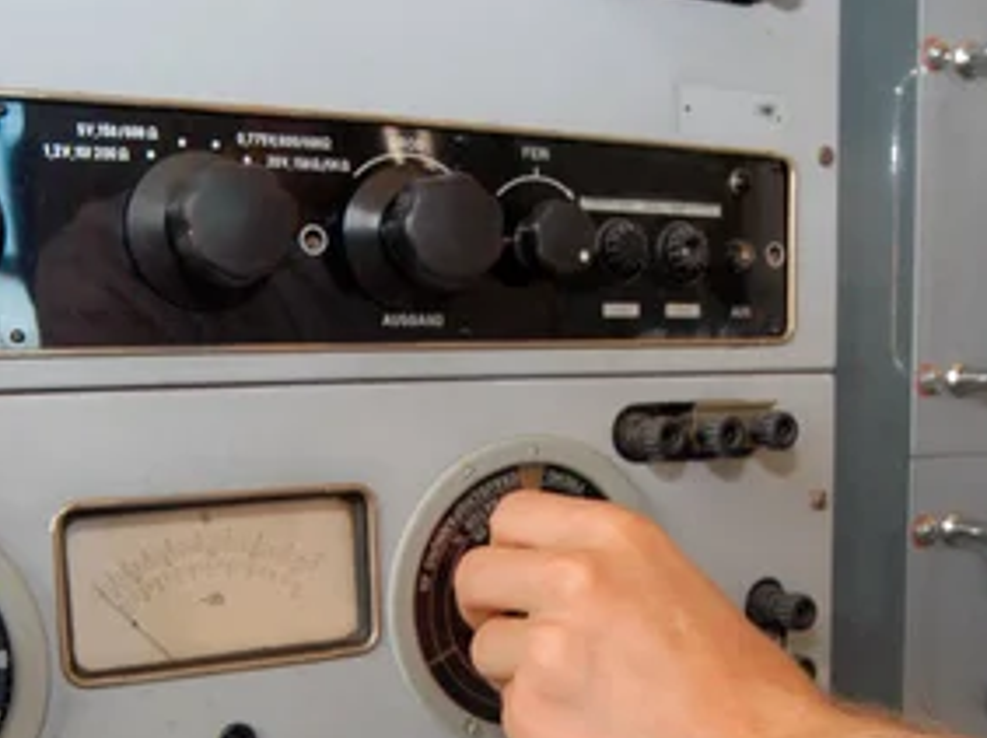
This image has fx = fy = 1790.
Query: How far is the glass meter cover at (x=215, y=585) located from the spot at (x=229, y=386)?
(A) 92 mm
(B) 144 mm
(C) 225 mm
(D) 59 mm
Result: D
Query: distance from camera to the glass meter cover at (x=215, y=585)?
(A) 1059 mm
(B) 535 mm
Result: B
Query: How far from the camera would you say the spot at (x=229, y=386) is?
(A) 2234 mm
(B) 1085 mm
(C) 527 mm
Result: C
